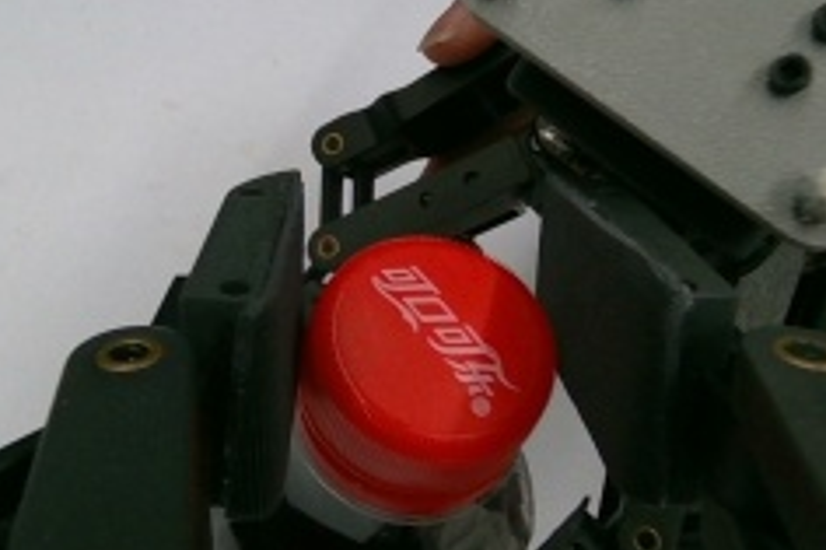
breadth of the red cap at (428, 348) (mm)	30
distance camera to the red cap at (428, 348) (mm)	95
